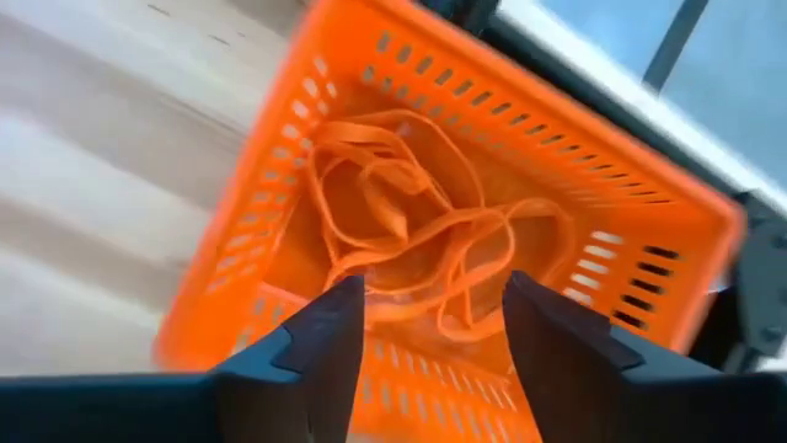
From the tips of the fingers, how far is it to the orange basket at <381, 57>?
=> Approximately 74 millimeters
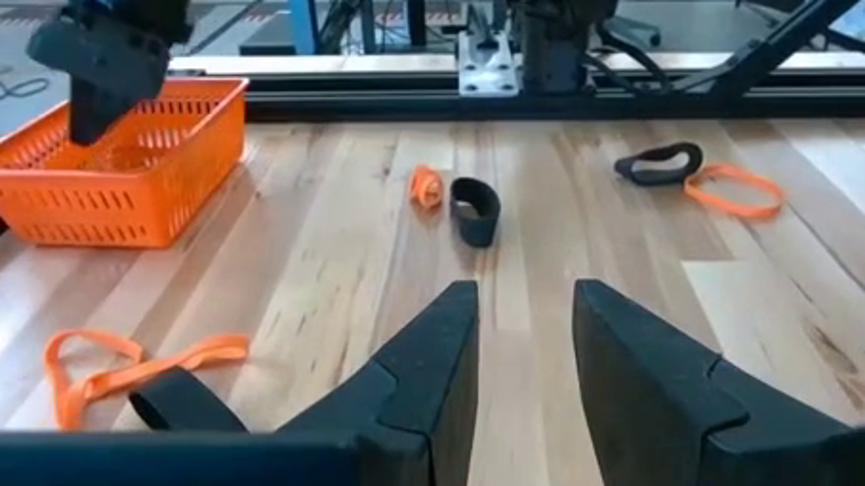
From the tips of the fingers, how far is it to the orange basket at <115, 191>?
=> Approximately 305 millimeters
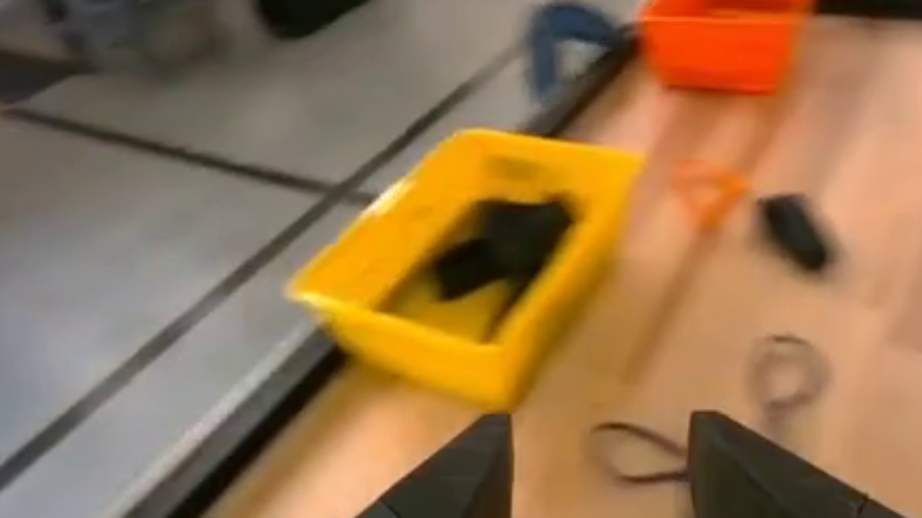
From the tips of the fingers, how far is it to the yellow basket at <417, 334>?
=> Approximately 182 millimeters
